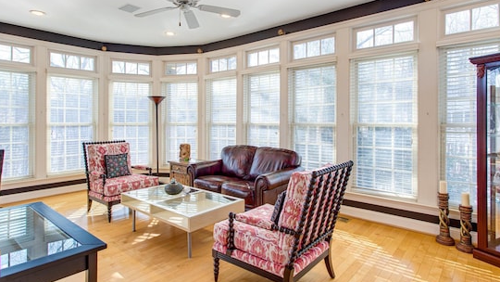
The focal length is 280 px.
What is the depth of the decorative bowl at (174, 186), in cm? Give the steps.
Edge pixels: (164, 187), (183, 187)
Physical size ~ 24.3 cm
Apparent size = 183 - 164 = 19 px
Depth = focal length * physical size / apparent size = 280 * 24.3 / 19 = 358.1 cm
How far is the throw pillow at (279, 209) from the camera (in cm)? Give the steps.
Edge pixels: (283, 190), (274, 224)
Physical size ~ 26.4 cm
Apparent size = sqrt((283 - 274)**2 + (224 - 190)**2) = 35 px
Depth = focal length * physical size / apparent size = 280 * 26.4 / 35 = 211.2 cm
